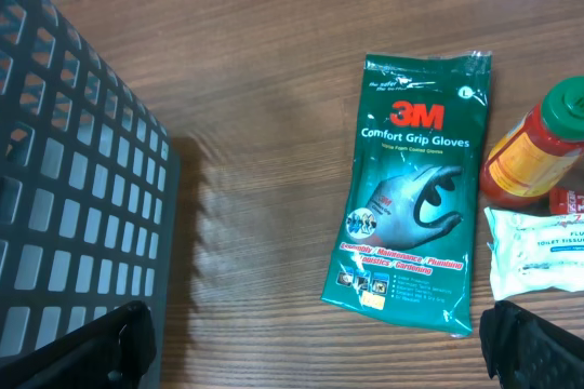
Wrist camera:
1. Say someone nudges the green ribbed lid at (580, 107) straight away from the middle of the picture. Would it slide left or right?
right
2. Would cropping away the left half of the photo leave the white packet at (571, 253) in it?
yes
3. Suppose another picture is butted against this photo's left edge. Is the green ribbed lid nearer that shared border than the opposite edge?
no
